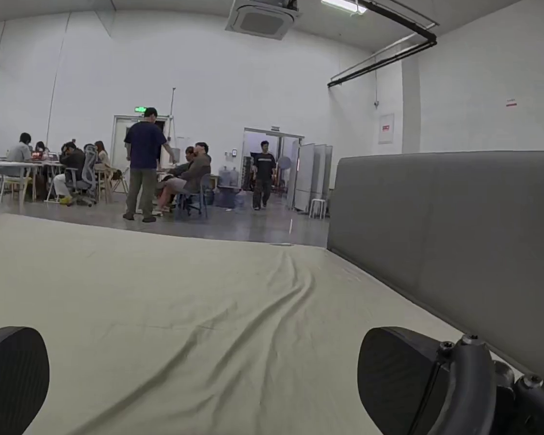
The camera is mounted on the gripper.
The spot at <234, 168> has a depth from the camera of 284.1 inches.
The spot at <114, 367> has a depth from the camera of 15.1 inches.
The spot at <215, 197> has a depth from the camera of 251.6 inches.
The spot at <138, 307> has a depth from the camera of 24.2 inches.
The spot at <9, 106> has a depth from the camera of 190.0 inches.
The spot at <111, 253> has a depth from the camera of 36.8 inches.
